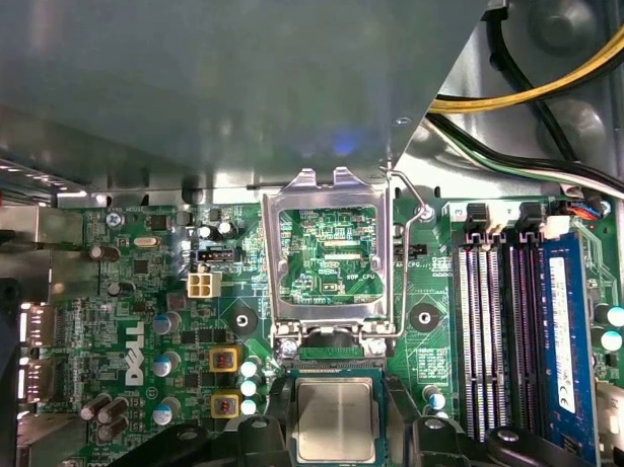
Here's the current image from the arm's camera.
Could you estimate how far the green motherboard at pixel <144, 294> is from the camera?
~172 mm
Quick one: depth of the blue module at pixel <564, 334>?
~139 mm
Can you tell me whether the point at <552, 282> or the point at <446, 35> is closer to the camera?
the point at <446, 35>
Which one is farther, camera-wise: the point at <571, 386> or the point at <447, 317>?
the point at <447, 317>
